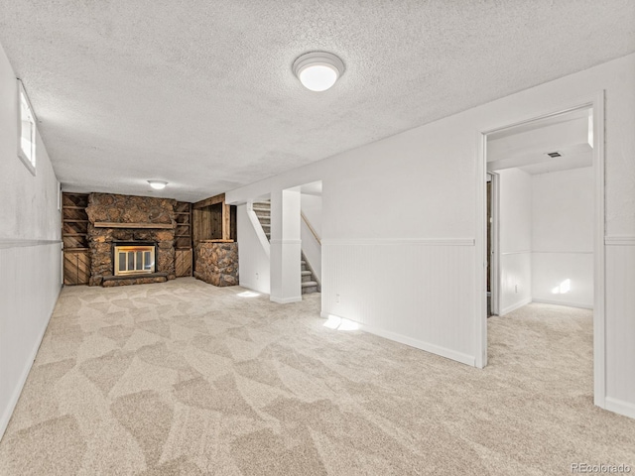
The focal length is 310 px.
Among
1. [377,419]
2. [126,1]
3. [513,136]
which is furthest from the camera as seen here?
[513,136]

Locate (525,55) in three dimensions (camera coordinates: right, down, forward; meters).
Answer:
(1.26, -1.11, 1.86)

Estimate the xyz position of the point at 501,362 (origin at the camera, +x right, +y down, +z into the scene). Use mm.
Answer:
(1579, 1068, 2629)

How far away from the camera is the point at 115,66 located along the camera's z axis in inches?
76.7

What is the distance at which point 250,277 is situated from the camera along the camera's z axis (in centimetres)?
675

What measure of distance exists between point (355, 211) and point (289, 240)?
1799mm

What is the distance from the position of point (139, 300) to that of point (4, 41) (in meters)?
4.41

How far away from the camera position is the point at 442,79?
214 centimetres

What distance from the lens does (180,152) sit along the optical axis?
3.92m

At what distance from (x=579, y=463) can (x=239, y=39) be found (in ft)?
8.99

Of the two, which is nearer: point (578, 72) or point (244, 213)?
point (578, 72)

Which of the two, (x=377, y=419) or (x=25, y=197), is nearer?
(x=377, y=419)

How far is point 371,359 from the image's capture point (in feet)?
8.75

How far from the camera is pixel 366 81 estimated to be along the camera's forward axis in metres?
2.16

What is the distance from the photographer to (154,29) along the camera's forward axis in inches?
63.1

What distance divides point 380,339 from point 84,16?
3310 millimetres

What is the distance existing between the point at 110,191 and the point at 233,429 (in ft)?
23.7

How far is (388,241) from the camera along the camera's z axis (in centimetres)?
329

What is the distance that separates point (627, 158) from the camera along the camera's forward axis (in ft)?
6.09

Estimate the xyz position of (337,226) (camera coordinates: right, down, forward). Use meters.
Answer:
(0.26, -0.15, 3.97)

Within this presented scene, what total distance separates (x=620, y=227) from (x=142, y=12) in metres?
2.93

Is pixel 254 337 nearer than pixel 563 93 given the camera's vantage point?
No

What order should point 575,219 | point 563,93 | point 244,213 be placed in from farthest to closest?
1. point 244,213
2. point 575,219
3. point 563,93
